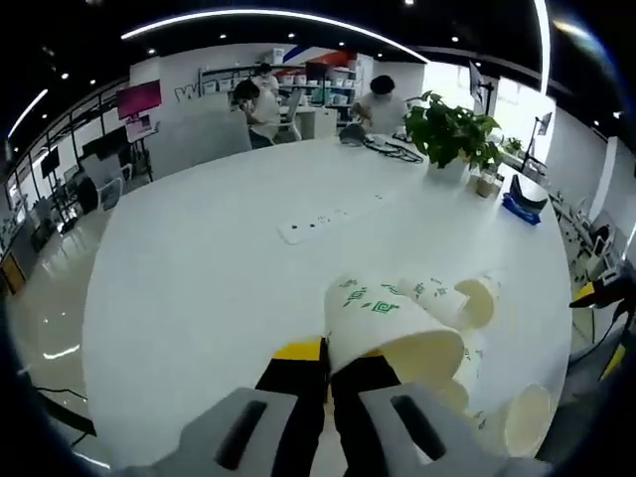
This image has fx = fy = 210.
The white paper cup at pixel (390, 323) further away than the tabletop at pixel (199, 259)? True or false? False.
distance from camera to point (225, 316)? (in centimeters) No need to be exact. 24
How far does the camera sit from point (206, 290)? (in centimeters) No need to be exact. 27
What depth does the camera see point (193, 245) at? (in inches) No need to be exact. 14
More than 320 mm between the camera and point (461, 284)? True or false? False.
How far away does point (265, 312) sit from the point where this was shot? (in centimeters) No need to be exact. 25
